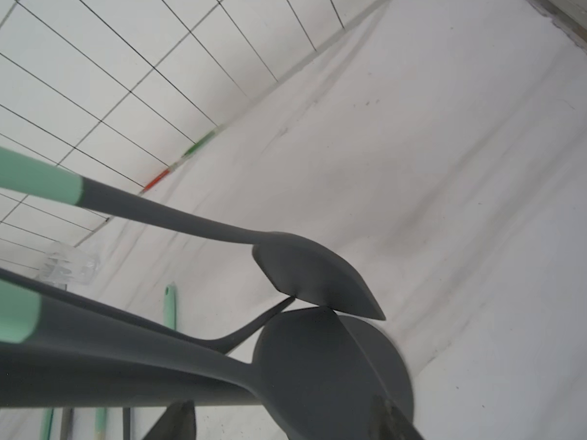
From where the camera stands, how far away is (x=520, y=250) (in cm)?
28.8

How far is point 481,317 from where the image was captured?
284 millimetres

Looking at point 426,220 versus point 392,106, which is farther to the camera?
point 392,106

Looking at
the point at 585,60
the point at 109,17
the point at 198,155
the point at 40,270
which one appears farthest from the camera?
the point at 40,270

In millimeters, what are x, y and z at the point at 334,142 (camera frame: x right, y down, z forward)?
(53, -95, 438)

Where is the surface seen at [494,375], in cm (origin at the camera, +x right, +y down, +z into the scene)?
(16.0, 11.7, 26.5)

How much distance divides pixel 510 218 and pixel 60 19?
0.570 metres

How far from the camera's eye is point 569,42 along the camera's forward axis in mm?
330

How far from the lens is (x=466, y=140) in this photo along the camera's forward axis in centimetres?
34.8

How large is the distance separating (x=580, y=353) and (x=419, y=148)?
0.722 ft

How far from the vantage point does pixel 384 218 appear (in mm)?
363

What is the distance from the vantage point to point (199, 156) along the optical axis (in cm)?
58.7

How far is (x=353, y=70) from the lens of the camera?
46.5 centimetres

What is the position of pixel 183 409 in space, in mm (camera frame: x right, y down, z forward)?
(-30, 48, 86)

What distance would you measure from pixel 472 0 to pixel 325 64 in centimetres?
19.2

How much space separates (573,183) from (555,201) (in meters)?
0.019

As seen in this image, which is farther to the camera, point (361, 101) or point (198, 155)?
point (198, 155)

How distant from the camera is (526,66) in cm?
34.3

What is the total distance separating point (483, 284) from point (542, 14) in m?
0.271

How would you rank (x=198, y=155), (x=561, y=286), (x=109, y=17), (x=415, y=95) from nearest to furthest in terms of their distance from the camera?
(x=561, y=286) → (x=415, y=95) → (x=109, y=17) → (x=198, y=155)

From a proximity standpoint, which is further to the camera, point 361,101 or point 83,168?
point 83,168

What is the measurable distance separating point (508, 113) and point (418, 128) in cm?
8.5

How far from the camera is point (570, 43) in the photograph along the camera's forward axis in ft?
1.077
